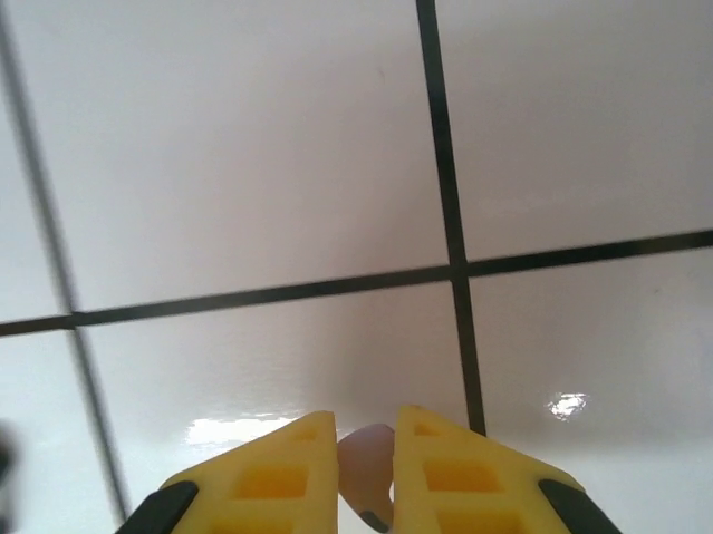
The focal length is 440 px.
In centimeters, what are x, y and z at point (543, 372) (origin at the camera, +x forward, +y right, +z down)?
(10.2, 4.4, 2.5)

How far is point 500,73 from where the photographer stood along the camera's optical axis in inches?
3.66

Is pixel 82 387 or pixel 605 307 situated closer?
pixel 605 307

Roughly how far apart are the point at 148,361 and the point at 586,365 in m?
0.11

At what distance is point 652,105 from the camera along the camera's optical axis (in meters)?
0.09

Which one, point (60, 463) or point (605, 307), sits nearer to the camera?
point (605, 307)

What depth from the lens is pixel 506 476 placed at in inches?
2.52

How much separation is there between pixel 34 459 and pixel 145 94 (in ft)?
0.35

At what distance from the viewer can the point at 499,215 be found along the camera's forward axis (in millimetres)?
98

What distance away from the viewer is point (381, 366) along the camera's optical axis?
0.11 metres

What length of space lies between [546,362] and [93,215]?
0.12 metres

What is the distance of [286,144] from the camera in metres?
0.10

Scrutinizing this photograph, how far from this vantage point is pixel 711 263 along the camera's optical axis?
0.09 meters

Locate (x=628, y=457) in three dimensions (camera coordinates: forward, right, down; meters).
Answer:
(0.102, 0.064, 0.045)

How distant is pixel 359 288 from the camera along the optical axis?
104 mm

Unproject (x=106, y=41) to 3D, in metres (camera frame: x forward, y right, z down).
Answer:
(0.102, -0.058, -0.053)

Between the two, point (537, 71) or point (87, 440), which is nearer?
point (537, 71)

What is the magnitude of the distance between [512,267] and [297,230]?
50 millimetres

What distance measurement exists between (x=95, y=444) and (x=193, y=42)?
108mm

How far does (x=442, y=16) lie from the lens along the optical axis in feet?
0.30

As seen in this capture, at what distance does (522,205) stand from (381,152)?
0.03m
